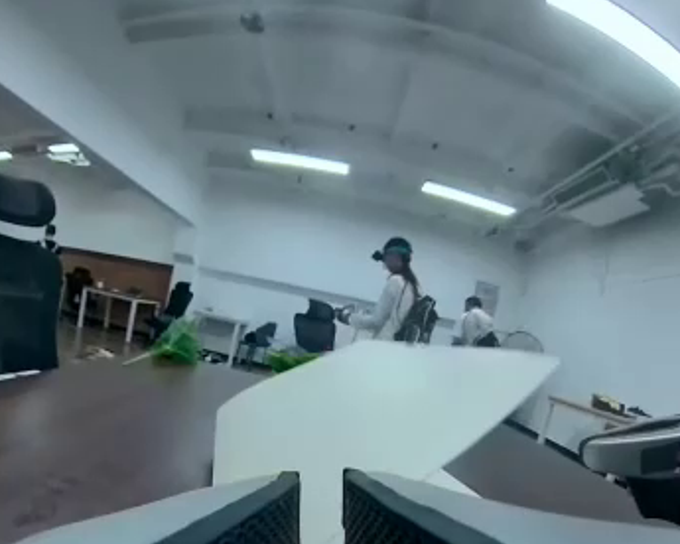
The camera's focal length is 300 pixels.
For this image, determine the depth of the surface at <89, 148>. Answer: approx. 232 centimetres
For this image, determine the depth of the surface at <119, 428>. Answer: approx. 30 centimetres
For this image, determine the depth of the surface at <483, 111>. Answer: approx. 298 centimetres
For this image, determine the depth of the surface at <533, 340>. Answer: approx. 416 centimetres
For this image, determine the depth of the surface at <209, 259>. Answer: approx. 478 centimetres
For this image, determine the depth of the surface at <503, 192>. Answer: approx. 390 centimetres
